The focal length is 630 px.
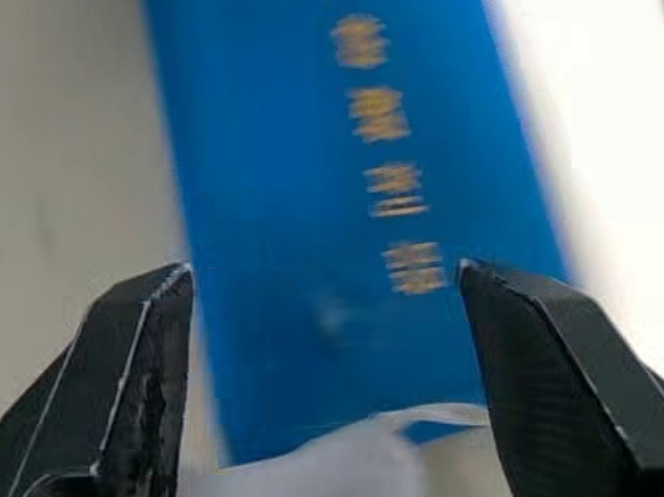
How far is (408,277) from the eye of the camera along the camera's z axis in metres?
0.114

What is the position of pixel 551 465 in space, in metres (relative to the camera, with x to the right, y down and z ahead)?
(0.024, 0.024, 0.073)

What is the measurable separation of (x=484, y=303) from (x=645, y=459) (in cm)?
3.3

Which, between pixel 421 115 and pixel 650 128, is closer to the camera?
pixel 421 115

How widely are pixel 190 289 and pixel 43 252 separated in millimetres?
54

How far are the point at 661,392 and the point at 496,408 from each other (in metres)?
0.025

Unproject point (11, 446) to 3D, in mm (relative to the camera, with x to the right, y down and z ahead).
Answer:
(-31, 19, 57)

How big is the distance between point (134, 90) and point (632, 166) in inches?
5.40

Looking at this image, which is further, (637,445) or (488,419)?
(488,419)

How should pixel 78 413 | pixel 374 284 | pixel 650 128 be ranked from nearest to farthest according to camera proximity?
pixel 78 413
pixel 374 284
pixel 650 128

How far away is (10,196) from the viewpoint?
125 millimetres

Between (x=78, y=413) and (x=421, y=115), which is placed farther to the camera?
(x=421, y=115)

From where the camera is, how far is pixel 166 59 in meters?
0.134

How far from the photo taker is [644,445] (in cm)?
6.1

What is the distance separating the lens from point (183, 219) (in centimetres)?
12.8

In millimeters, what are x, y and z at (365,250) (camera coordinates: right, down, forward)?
(6, 0, 116)

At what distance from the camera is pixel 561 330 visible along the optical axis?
7.2 cm

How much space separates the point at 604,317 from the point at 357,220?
0.052 metres

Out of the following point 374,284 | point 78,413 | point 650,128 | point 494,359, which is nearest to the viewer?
point 78,413

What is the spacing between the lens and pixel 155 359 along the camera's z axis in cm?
7.1

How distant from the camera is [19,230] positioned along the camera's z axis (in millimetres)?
125

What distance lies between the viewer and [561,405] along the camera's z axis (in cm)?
7.0
